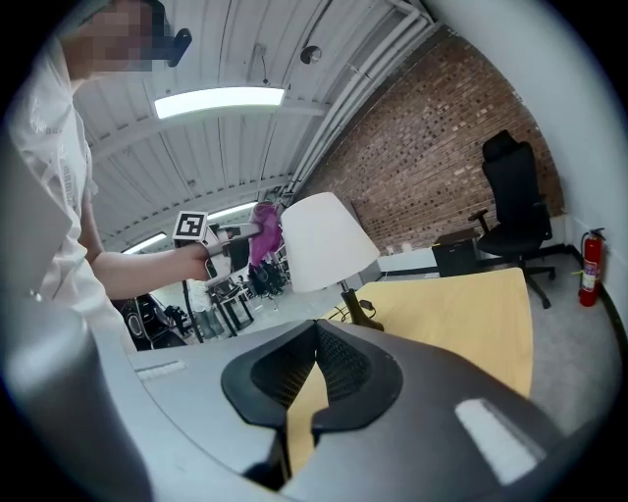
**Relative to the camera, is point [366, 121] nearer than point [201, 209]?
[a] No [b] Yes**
[b] Yes

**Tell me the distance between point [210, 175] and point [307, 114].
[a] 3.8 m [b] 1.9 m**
[b] 1.9 m

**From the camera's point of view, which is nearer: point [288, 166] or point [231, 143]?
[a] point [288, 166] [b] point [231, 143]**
[b] point [231, 143]

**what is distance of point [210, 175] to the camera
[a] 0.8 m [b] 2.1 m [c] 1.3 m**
[b] 2.1 m

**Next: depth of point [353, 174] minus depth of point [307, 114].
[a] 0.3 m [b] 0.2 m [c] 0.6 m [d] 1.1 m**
[c] 0.6 m

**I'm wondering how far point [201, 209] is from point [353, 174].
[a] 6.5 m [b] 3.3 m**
[b] 3.3 m

